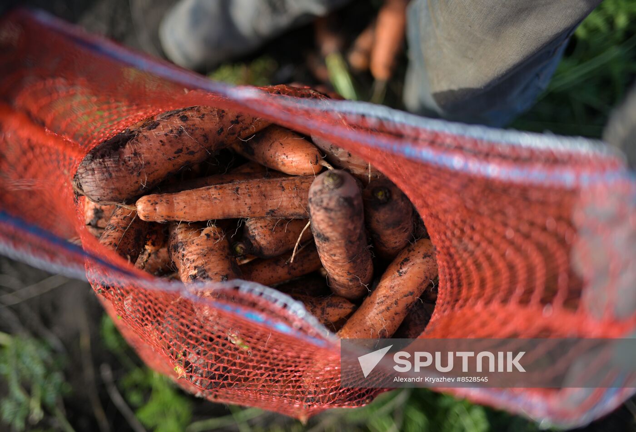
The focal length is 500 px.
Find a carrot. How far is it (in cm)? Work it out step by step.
Position in the image: (160, 150)
Opposite edges: (76, 184), (262, 120)
Size in pixels = √((262 - 76)² + (184 - 120)²) = 197 px
Physical size ≈ 17.1 cm
Depth = focal length × physical size / size in pixels = 500 × 17.1 / 197 = 43.4 cm
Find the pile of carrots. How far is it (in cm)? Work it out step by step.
Position in the image: (264, 216)
Opposite edges: (86, 157), (434, 276)
Size in pixels = √((434 - 86)² + (276 - 157)²) = 368 px
Physical size ≈ 32.5 cm
Depth = focal length × physical size / size in pixels = 500 × 32.5 / 368 = 44.2 cm
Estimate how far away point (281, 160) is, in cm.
44.0
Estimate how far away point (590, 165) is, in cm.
29.9
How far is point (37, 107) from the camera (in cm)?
52.8
